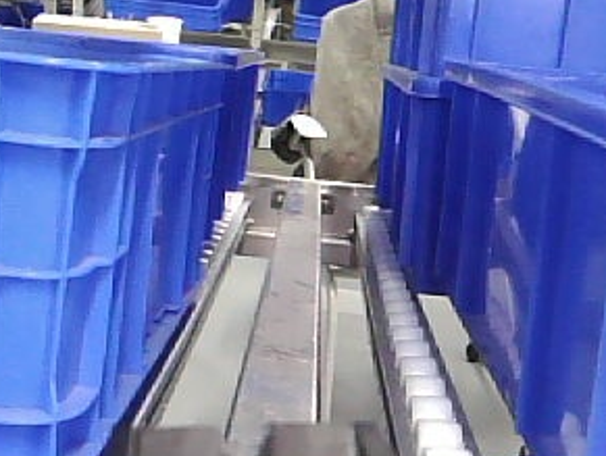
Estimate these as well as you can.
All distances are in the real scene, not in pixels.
distance from the spot at 178,200 to the spot at 440,82 is roughly 11 inches
In this image, the spot at 178,200 is behind the spot at 146,153 by roughly 5 inches.
The spot at 484,348 sits 24 inches from the camera.
When the spot at 440,82 and the spot at 30,186 are compared by distance to the camera, the closer is the spot at 30,186.
The spot at 561,55 sits deeper in the scene than the spot at 419,400, by 10 inches.
